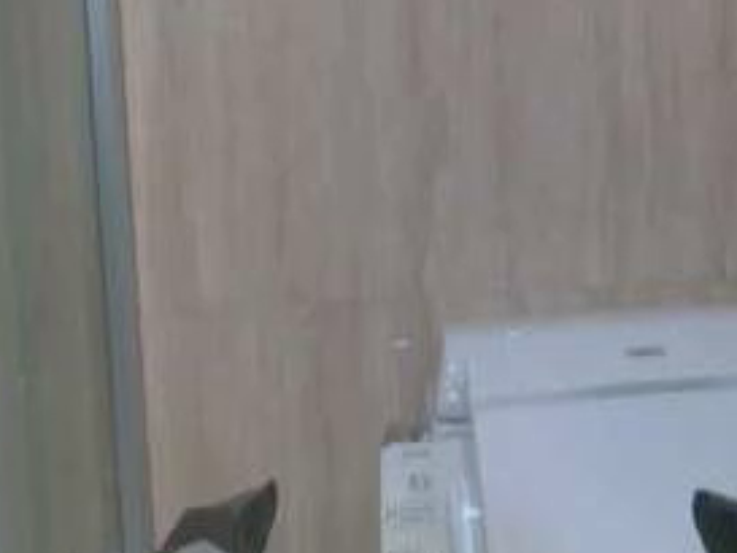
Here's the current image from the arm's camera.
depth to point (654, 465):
0.764 m
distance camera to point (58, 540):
1.071 m
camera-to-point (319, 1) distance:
1.071 m
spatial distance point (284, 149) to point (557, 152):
0.344 m
